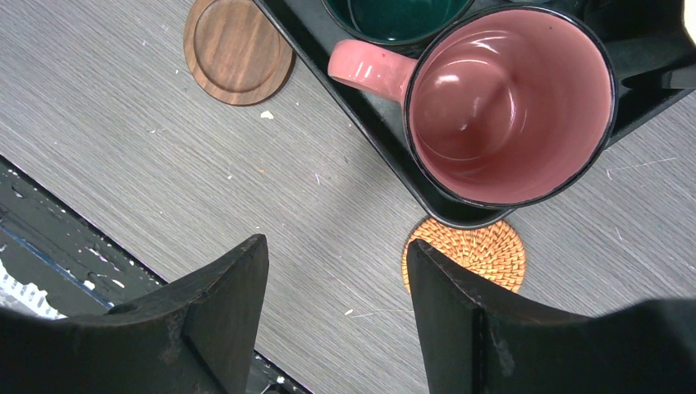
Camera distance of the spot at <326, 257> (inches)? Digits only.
12
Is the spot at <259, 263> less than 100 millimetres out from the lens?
No.
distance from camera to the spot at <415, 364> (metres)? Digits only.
0.33
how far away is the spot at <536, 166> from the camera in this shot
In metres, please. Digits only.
0.18
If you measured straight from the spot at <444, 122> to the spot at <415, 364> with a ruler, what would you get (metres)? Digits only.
0.22
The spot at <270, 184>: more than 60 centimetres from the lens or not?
No.
